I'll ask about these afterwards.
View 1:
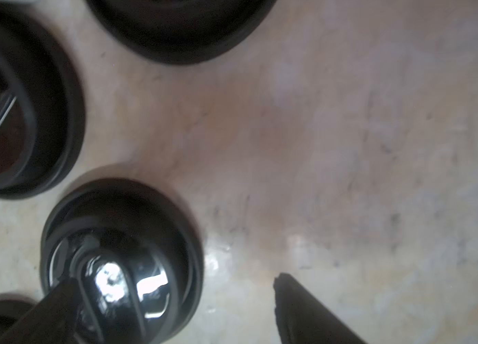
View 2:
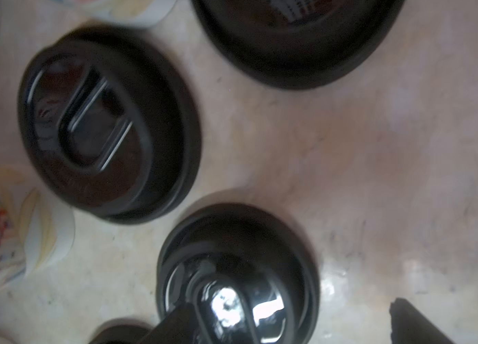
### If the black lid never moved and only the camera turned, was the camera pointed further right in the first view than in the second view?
yes

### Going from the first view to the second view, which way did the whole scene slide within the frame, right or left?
right

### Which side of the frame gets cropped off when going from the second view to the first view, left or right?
left

